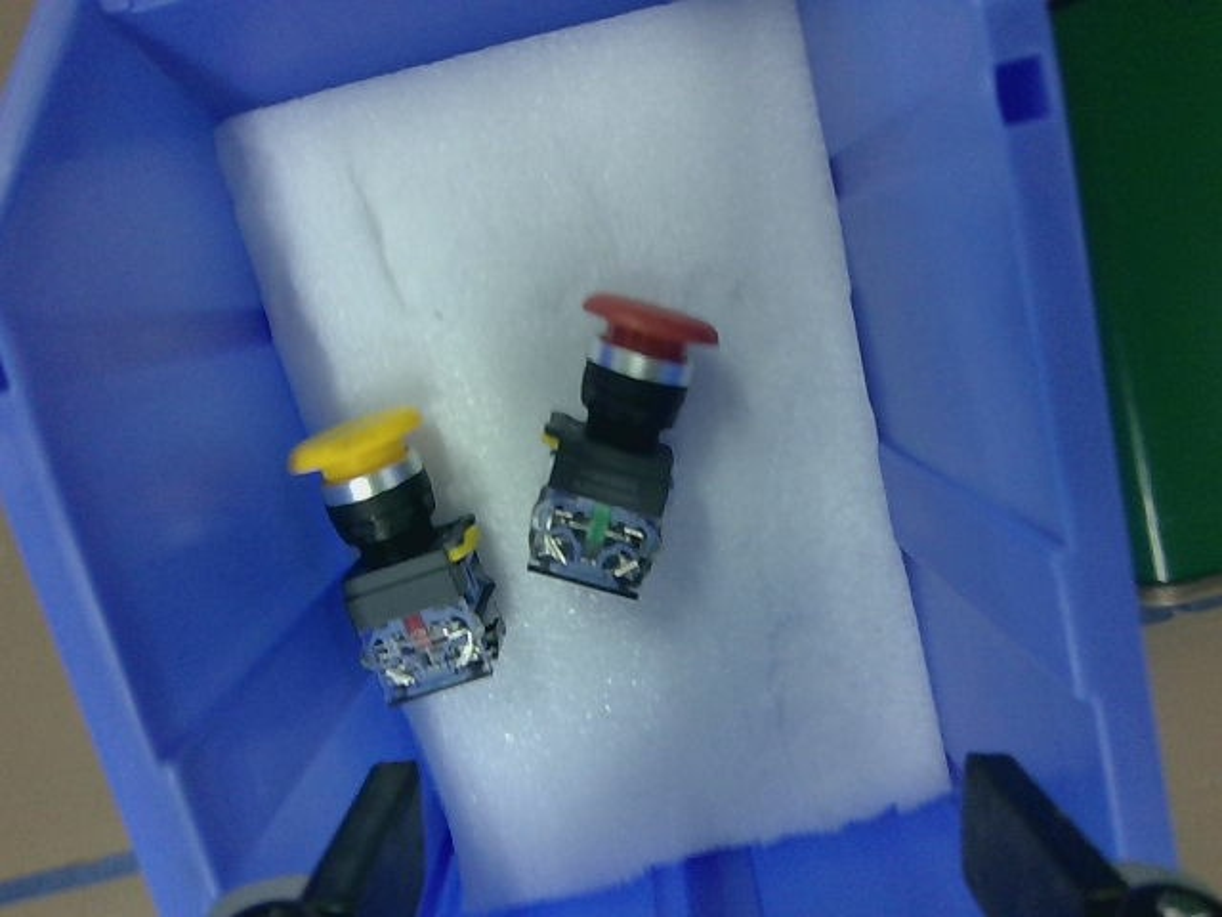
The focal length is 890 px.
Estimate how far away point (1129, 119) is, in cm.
21.4
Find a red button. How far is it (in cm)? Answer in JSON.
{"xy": [659, 333], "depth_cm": 23.0}
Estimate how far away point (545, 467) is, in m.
0.27
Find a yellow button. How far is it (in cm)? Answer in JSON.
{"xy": [358, 447], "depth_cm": 23.5}
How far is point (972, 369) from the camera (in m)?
0.18
